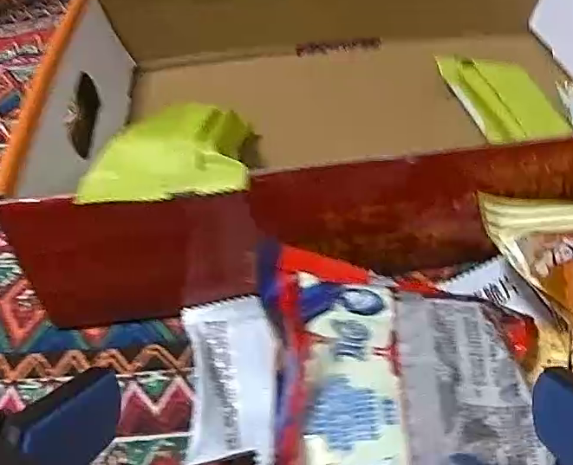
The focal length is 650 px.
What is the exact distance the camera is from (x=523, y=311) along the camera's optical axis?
9.17 inches

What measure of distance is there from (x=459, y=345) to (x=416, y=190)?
69 millimetres

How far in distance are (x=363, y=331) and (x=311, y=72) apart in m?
0.268

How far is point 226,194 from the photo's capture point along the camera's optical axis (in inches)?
8.52

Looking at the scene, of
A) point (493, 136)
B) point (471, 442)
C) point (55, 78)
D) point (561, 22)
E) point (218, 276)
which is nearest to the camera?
point (471, 442)

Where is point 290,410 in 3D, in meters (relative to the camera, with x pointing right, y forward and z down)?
(0.001, 0.159, 0.045)

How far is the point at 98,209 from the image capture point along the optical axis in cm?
21.7

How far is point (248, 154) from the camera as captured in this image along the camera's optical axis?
34.8 cm

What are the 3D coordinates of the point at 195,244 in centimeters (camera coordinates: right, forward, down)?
(-3.3, 23.4, 0.4)

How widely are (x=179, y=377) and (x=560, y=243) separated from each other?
148 millimetres

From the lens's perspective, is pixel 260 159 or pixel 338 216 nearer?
pixel 338 216

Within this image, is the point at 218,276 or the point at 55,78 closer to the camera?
the point at 218,276

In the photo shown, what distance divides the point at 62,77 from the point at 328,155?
14.5 centimetres

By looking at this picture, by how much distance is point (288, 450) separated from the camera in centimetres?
15.1

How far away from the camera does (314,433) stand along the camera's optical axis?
0.154 m

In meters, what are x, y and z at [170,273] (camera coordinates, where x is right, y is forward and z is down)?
(-0.044, 0.243, 0.015)

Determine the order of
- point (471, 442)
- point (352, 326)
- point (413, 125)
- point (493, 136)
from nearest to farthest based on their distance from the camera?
point (471, 442) → point (352, 326) → point (493, 136) → point (413, 125)

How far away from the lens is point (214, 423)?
0.210 meters

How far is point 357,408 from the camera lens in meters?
0.158

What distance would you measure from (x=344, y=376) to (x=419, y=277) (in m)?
0.104

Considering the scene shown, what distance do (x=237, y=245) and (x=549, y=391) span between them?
0.446 feet

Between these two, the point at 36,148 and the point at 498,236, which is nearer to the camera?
the point at 498,236

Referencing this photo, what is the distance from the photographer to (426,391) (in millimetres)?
163
